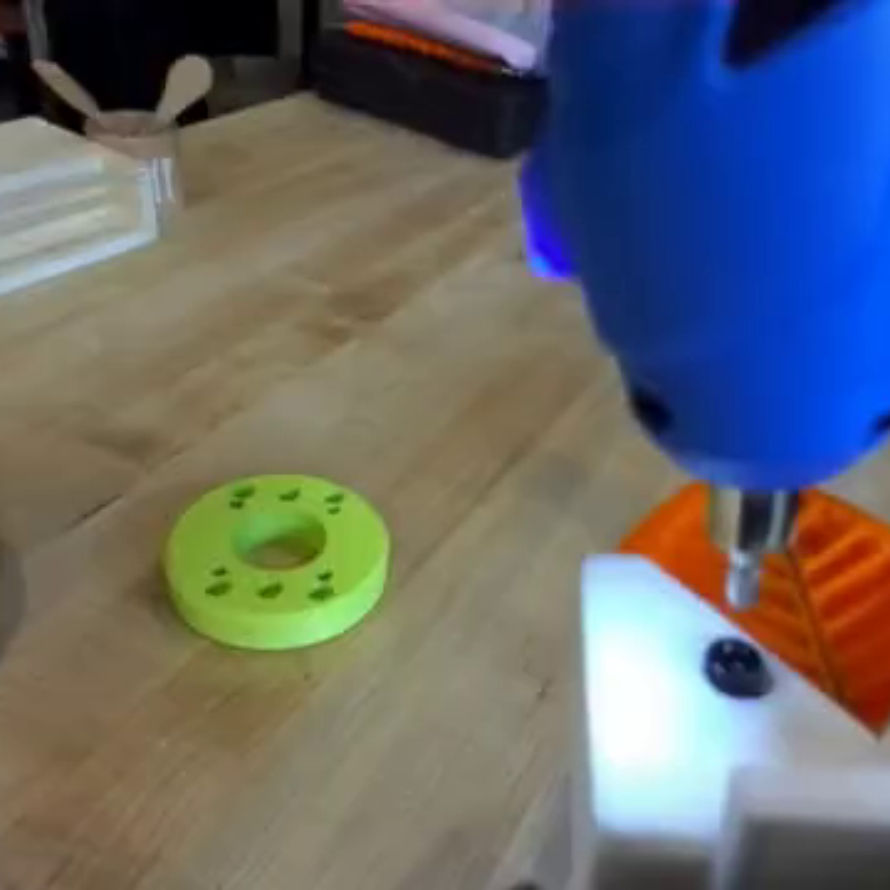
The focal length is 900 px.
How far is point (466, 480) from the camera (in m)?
0.448
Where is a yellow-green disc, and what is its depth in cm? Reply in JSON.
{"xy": [275, 557], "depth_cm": 38.0}
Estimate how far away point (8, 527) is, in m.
0.380
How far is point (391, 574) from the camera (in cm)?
38.9
